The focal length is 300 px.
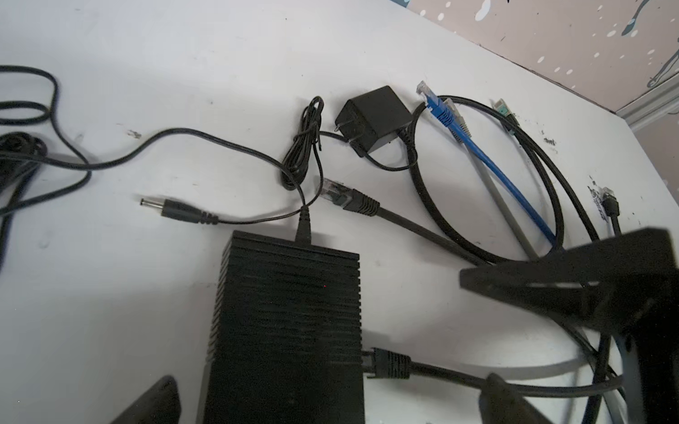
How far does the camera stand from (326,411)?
122 millimetres

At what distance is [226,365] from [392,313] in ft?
0.35

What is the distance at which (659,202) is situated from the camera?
0.51 metres

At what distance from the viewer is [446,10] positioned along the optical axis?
1.457 feet

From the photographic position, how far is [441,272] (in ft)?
0.73

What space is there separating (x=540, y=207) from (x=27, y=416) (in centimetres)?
39.9

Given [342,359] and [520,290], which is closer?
[342,359]

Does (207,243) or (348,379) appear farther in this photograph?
(207,243)

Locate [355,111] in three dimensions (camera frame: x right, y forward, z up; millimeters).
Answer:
(11, 217, 67)

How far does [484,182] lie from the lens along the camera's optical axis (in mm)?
297

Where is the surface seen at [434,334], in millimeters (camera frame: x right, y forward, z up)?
(60, 196, -73)

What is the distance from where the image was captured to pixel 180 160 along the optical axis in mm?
166

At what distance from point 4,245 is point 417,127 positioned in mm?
279

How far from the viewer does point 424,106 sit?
0.29 m

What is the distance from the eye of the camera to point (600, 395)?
22.3cm

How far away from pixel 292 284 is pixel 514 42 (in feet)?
1.81

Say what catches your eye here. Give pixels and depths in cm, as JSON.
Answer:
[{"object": "barrel plug", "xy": [177, 210], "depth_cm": 14.8}, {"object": "power adapter", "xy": [375, 118], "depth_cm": 22.0}, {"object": "switch", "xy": [286, 348], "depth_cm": 12.5}]

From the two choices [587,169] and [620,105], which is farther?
[620,105]
